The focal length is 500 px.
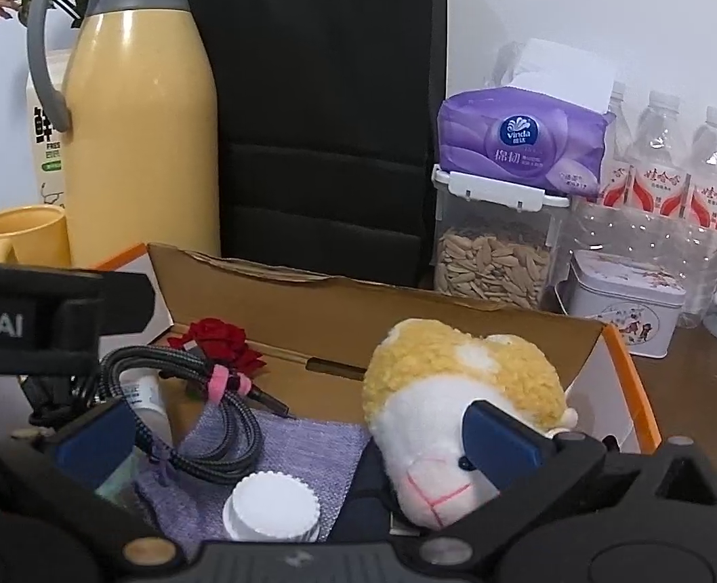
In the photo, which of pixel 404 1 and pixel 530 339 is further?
pixel 404 1

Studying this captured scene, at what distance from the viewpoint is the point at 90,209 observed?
0.351m

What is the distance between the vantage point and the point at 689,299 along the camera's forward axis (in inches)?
17.37

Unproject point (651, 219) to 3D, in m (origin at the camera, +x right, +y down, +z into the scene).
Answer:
(0.284, -0.067, 0.423)

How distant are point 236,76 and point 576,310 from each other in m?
0.374

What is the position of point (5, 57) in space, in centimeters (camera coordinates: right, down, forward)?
(-58.5, -39.9, 62.7)

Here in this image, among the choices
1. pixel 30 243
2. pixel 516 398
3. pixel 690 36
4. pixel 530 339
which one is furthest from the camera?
pixel 690 36

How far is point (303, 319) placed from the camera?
335 millimetres

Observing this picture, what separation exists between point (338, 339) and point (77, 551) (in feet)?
0.939

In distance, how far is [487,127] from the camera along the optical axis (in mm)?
364

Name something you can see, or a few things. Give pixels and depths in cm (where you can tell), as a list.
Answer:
- cloth (286, 447): 25.4 cm
- yellow-white plush toy (462, 399)
- white-capped bottle (272, 508): 18.5 cm

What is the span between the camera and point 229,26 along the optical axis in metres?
0.423

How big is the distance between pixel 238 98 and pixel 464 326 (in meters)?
0.306

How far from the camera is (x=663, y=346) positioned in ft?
1.260

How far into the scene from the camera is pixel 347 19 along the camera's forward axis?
38.4 cm

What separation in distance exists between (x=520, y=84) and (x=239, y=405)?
1.111 feet

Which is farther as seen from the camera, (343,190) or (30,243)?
(343,190)

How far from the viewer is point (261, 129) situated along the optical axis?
45.0 centimetres
